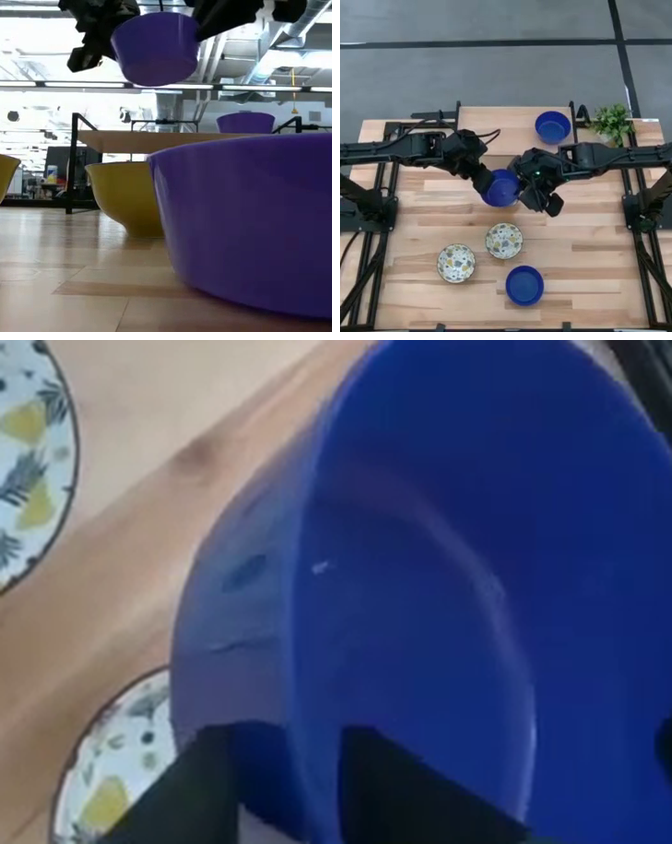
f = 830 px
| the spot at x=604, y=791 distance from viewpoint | 169 millimeters |
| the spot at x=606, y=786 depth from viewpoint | 170 millimeters |
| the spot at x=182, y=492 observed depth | 361 millimeters |
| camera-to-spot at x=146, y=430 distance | 354 millimeters |
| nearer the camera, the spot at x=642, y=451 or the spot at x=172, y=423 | the spot at x=642, y=451 |
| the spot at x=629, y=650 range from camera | 174 millimeters |
